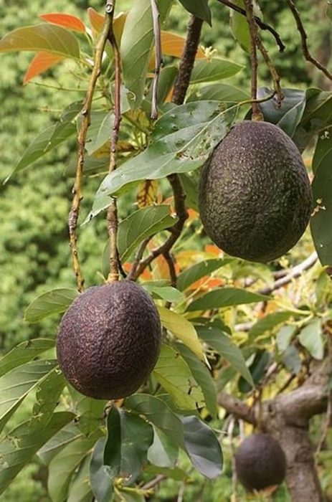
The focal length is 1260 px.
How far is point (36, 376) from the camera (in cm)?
109.4
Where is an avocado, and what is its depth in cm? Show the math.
Location: (254, 192)
Edges: (253, 120), (254, 261)
Size in the image = √((254 - 253)² + (261 - 120)²) = 141 px
Physical size ≈ 10.5 cm
Depth = focal length · physical size / size in the image = 1260 · 10.5 / 141 = 93.8 cm
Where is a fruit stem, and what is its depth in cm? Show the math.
Location: (81, 153)
Edges: (79, 290), (107, 15)
Size in the image = √((107 - 79)² + (290 - 15)²) = 276 px
Physical size ≈ 20.9 cm
Depth = focal length · physical size / size in the image = 1260 · 20.9 / 276 = 95.4 cm
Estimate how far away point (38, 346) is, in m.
1.098
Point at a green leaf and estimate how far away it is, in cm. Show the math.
Location: (171, 148)
Edges: (84, 221), (234, 108)
Size in the image = √((234 - 84)² + (221 - 108)²) = 188 px
Physical size ≈ 14.6 cm
Depth = focal length · physical size / size in the image = 1260 · 14.6 / 188 = 97.9 cm
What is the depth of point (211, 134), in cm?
99.9
